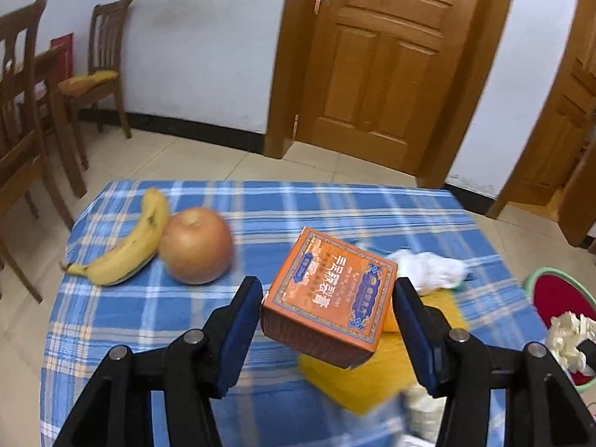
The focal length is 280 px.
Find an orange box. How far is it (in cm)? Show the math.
Position in the image: (327, 302)
Opposite edges: (275, 277), (383, 322)
Apparent size = √((383 - 275)² + (322 - 277)²) = 117 px
Actual size ≈ 4.4 cm
Distance from the camera = focal length × actual size / apparent size = 280 × 4.4 / 117 = 10.5 cm
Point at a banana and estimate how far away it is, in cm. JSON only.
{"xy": [137, 249], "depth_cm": 20.8}
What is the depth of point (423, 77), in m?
1.269
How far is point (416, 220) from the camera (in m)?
0.380
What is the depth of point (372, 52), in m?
1.252
